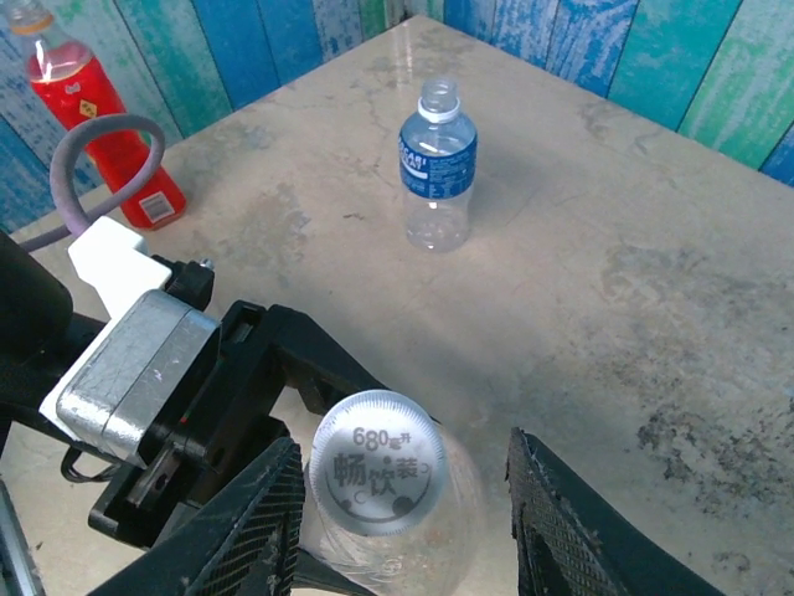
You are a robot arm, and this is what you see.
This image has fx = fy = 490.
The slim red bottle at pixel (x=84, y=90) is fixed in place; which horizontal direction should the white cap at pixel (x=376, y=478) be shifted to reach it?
Left
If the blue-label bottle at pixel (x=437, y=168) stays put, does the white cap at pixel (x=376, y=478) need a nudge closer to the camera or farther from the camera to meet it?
Farther
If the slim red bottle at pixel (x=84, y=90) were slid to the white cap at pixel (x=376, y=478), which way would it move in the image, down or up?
Down
